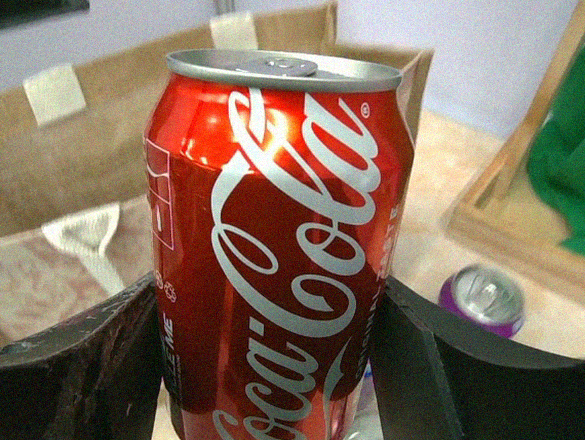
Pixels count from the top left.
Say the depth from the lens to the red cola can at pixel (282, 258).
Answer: Roughly 8.1 centimeters
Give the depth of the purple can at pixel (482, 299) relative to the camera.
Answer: Roughly 31.5 centimeters
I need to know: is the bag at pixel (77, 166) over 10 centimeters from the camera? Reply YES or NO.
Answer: YES
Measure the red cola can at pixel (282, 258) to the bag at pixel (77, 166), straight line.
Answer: Roughly 30.8 centimeters
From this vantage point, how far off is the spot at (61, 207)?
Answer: Roughly 33.4 centimeters
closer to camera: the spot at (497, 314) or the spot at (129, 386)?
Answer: The spot at (129, 386)
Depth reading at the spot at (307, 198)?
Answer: Roughly 7.5 centimeters
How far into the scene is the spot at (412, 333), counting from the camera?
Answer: Roughly 10.0 centimeters
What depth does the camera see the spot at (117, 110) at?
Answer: Roughly 33.2 centimeters
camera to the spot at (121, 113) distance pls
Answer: Roughly 33.6 centimeters
